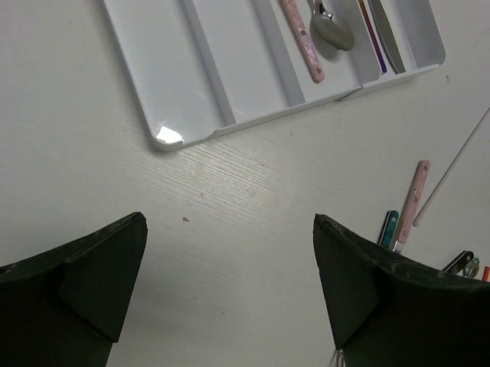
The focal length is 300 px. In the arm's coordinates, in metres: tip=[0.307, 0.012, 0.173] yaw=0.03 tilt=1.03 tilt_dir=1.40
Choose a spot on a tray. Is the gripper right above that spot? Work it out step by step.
Tray: pixel (217, 66)
Where the gripper would land: (184, 219)
Gap right in the image ~ 0.029 m
Gap up in the image ~ 0.162 m
Image right, in the arm's axes = (cos(yaw), sin(yaw)) = (cos(0.03), sin(0.03)) = (1.000, 0.030)
Image up, in the arm's axes = (-sin(yaw), cos(yaw)) = (-0.030, 1.000)
Move = gap right * image right + gap up * image up = 0.029 * (1.000, 0.030) + 0.162 * (-0.030, 1.000) = (0.024, 0.163) m
Target = tip + move = (0.307, 0.012) + (0.024, 0.163) = (0.331, 0.175) m
Length of the move = sqrt(0.024**2 + 0.163**2) = 0.165 m
Lined up (within 0.02 m)? 0.165 >= 0.02, so no
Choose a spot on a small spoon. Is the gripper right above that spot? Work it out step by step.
Small spoon: pixel (329, 26)
Where the gripper would land: (184, 219)
Gap right in the image ~ 0.155 m
Gap up in the image ~ 0.222 m
Image right, in the arm's axes = (cos(yaw), sin(yaw)) = (cos(0.03), sin(0.03)) = (1.000, 0.030)
Image up, in the arm's axes = (-sin(yaw), cos(yaw)) = (-0.030, 1.000)
Move = gap right * image right + gap up * image up = 0.155 * (1.000, 0.030) + 0.222 * (-0.030, 1.000) = (0.148, 0.227) m
Target = tip + move = (0.307, 0.012) + (0.148, 0.227) = (0.455, 0.239) m
Length of the move = sqrt(0.148**2 + 0.227**2) = 0.271 m
Lined up (within 0.02 m)? 0.271 >= 0.02, so no
